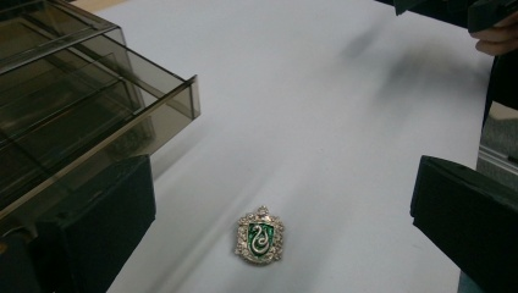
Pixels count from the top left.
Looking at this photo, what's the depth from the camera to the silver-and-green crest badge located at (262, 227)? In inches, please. 7.3 in.
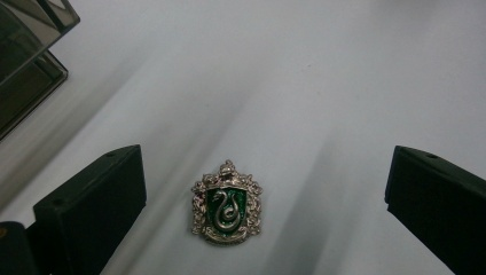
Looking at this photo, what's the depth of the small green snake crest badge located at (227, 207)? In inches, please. 4.7 in.
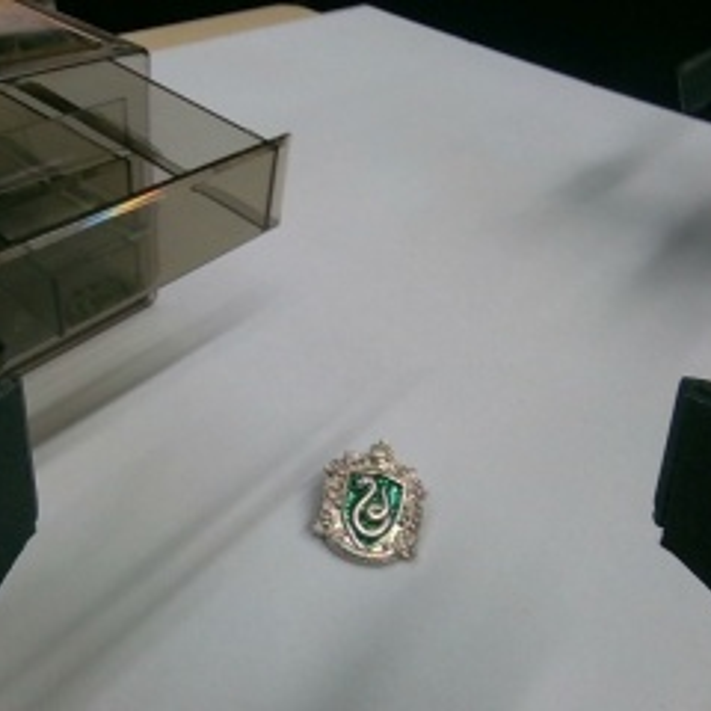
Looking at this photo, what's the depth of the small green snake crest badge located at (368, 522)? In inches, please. 8.0 in.
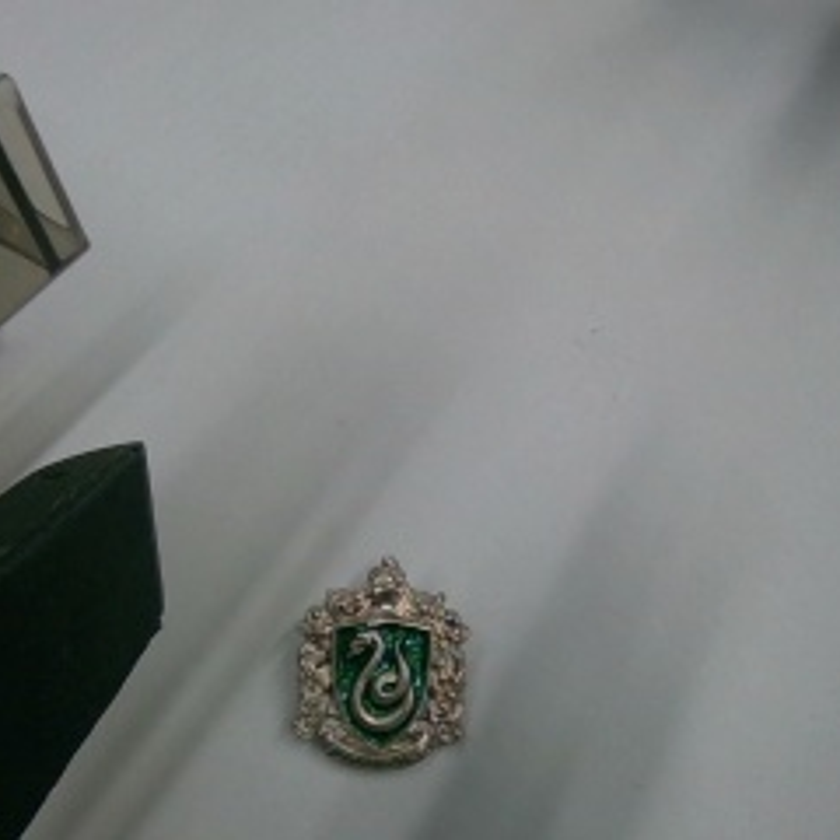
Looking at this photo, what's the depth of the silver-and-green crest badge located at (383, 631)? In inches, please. 5.9 in.
